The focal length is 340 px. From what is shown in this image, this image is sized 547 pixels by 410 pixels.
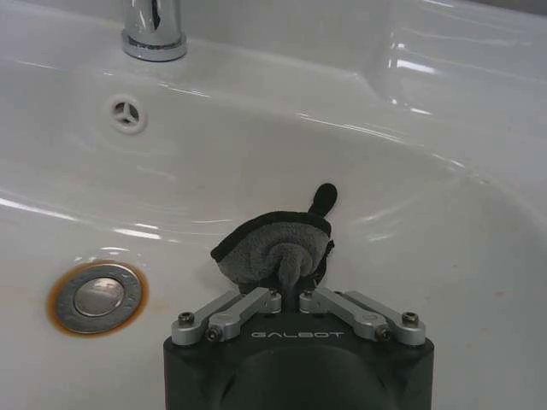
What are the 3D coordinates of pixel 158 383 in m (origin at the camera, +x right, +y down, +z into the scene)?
(-0.070, 0.113, 0.210)

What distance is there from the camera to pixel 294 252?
193 millimetres

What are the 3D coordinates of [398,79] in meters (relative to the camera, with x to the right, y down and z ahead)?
(0.111, -0.110, 0.280)

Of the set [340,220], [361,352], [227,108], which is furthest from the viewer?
[340,220]

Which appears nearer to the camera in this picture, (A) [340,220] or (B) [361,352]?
(B) [361,352]

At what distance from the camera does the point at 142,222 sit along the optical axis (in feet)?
0.91

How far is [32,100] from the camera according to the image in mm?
241

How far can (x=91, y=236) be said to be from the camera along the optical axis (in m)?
0.27

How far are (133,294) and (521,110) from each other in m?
0.35

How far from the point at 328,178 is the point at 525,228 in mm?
128

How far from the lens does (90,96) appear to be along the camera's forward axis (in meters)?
0.24

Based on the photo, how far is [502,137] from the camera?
0.851ft

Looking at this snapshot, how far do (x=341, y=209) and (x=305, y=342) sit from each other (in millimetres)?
159

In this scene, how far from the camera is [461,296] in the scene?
0.20 meters

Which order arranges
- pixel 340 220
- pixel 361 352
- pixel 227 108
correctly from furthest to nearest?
pixel 340 220 → pixel 227 108 → pixel 361 352

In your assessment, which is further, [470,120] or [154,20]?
[470,120]

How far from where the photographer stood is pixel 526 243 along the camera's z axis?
18.8 centimetres

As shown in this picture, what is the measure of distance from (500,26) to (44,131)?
1.232 feet

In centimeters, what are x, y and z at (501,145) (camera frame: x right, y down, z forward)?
(17.9, -4.8, 25.2)

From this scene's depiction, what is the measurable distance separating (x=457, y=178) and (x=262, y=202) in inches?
5.69

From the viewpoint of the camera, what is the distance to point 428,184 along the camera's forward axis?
0.782 feet

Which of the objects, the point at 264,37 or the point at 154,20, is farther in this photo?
the point at 264,37

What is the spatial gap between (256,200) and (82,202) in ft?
0.48
